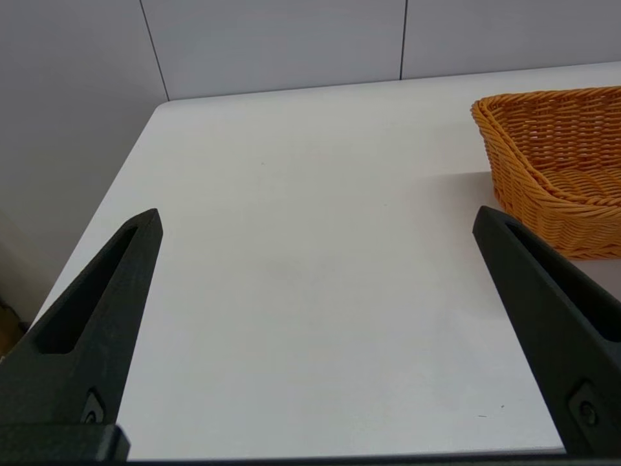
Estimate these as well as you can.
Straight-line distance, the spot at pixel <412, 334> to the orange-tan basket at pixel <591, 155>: 31.3 cm.
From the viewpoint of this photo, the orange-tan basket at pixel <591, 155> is 46.7 cm away.
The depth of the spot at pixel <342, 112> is 62.6 cm.
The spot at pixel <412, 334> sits 32.8 cm from the camera.
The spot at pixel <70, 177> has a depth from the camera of 79.3 cm.
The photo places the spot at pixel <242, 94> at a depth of 70.1 cm.
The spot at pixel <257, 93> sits 70.1 cm from the camera.
